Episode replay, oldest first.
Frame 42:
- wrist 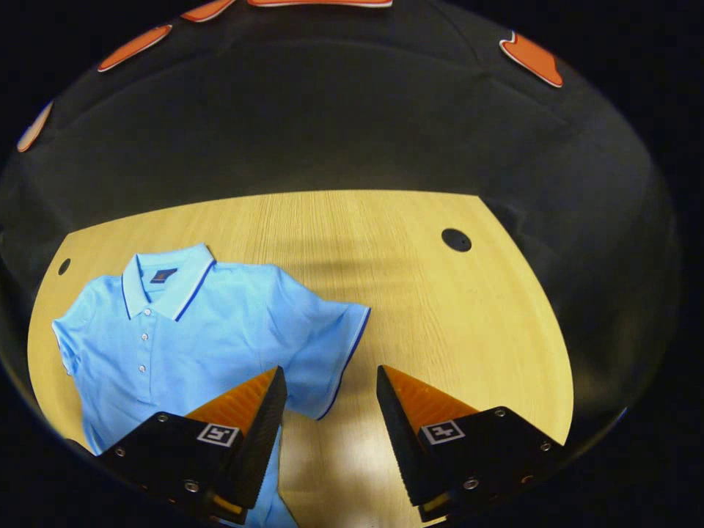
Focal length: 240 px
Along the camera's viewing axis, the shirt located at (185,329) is 21.3 centimetres out.
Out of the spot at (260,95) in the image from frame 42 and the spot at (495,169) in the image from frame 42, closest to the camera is the spot at (260,95) in the image from frame 42.
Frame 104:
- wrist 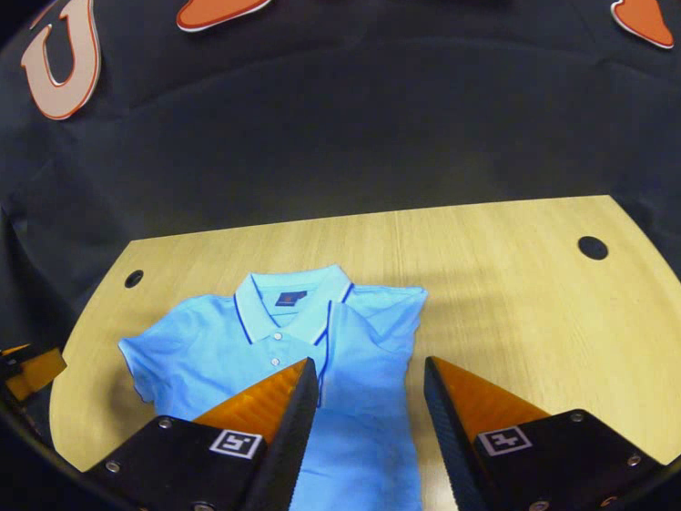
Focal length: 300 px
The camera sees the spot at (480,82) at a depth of 23.8 centimetres.
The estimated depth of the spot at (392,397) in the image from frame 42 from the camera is 10.0 centimetres.
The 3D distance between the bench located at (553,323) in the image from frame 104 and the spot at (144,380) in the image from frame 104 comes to 51.9 centimetres.
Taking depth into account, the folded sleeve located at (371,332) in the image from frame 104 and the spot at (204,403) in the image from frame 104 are 22.7 centimetres apart.
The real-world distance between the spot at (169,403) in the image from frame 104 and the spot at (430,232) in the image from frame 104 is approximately 45.1 centimetres.
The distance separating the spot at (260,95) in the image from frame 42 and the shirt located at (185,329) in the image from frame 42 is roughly 32.5 centimetres.
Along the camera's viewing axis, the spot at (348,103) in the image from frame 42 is 22.3 centimetres out.
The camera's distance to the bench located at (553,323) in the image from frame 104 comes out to 25.2 centimetres.
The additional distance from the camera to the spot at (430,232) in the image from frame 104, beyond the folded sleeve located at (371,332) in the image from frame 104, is 9.8 centimetres.
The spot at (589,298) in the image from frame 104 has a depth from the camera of 25.5 centimetres.
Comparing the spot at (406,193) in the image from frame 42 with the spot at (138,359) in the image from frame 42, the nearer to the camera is the spot at (138,359) in the image from frame 42.
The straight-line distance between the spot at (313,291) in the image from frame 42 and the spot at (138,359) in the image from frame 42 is 24.6 centimetres.
